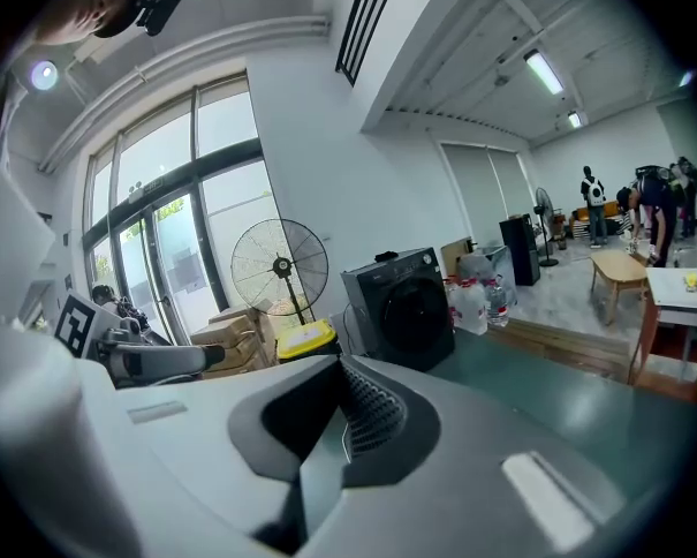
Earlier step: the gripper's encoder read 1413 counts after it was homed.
Question: At what distance from the camera does the washing machine at pixel (401, 306) appear, in cm?
Answer: Maybe 109 centimeters.

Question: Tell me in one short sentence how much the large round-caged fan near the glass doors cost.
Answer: I can't tell the fan's price from the photo.

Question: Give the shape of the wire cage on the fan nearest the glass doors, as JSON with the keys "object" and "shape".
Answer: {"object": "fan cage", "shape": "round"}

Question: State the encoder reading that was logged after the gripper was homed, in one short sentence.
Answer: The encoder read 1413 counts after homing.

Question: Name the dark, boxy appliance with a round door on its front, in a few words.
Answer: A front-loading washing machine.

